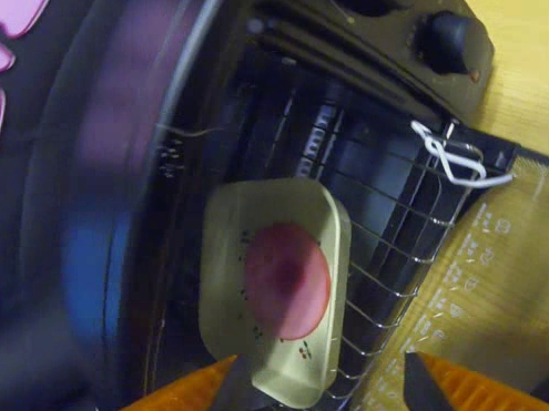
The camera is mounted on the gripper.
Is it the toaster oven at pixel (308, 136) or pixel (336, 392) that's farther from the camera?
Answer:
the toaster oven at pixel (308, 136)
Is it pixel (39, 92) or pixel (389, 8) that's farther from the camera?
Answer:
pixel (39, 92)
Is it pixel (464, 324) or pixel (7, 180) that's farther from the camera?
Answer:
pixel (7, 180)
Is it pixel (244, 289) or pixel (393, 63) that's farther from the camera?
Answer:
pixel (244, 289)
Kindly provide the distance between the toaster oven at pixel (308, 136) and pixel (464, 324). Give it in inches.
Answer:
7.6 inches
